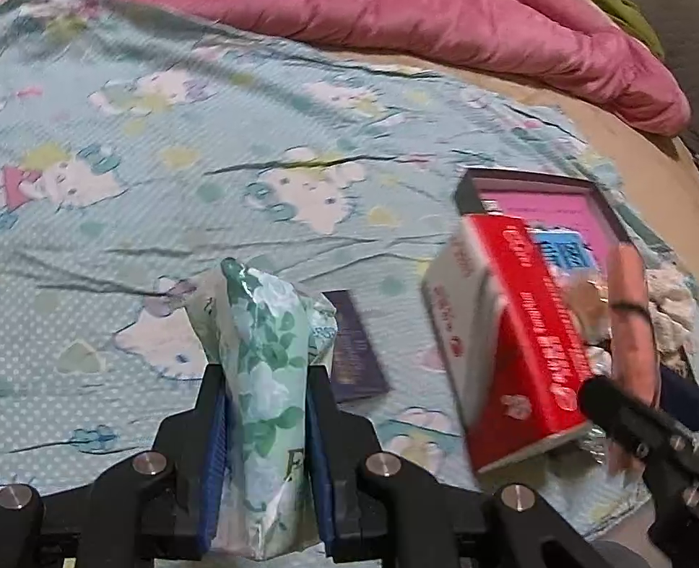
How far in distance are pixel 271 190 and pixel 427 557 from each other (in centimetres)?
35.2

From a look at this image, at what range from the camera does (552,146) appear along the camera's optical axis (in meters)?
0.602

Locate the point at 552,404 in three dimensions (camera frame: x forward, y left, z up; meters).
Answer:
(0.255, -0.131, -0.076)

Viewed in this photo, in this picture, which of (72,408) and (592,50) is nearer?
(72,408)

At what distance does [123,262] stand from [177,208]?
6.5 cm

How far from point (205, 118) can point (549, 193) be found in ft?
1.361

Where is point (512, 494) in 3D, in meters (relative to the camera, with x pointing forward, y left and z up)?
(0.071, -0.031, -0.038)

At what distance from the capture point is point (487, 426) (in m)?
0.297

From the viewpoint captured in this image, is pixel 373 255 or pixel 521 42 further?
pixel 521 42

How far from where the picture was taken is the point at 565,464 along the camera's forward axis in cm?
33.1

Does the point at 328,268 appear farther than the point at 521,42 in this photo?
No

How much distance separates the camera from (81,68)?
1.207 ft

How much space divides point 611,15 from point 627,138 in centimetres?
88.0

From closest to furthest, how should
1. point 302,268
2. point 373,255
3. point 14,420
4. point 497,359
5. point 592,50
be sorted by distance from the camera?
point 14,420 < point 497,359 < point 302,268 < point 373,255 < point 592,50

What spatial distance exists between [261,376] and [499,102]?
2.238 feet

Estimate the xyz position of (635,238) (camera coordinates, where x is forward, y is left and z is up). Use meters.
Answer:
(0.563, -0.436, 0.061)

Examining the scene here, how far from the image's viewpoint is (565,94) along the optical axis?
2.794 feet

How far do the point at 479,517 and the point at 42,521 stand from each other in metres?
0.078

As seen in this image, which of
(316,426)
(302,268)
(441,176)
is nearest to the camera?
(316,426)

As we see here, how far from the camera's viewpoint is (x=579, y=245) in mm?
482

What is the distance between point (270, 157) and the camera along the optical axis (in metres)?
0.399

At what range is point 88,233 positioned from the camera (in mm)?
283

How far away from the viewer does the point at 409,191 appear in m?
0.444
